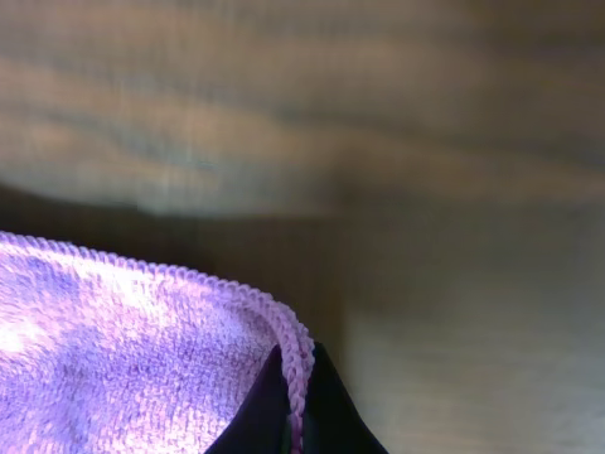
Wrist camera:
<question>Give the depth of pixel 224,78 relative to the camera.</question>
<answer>4.6 inches or so.</answer>
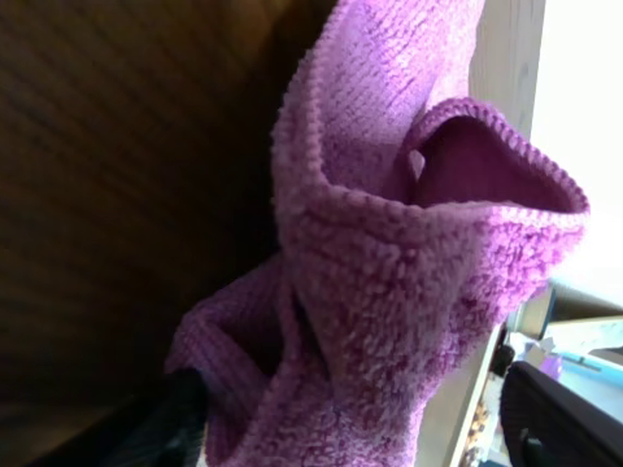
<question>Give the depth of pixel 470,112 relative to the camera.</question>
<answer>3.7 inches or so.</answer>
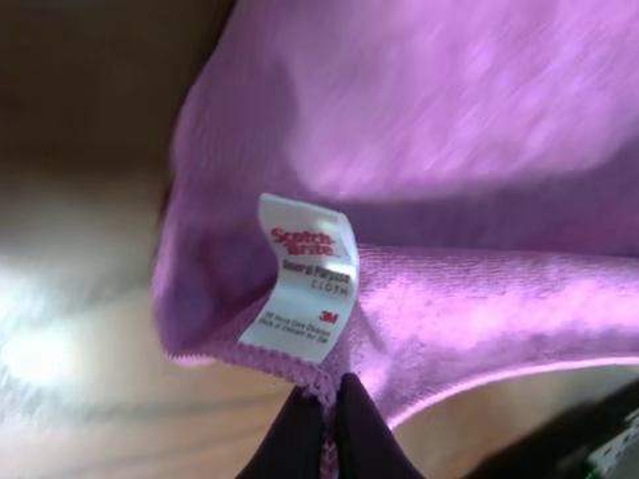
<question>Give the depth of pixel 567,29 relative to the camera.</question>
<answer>6.8 inches or so.</answer>
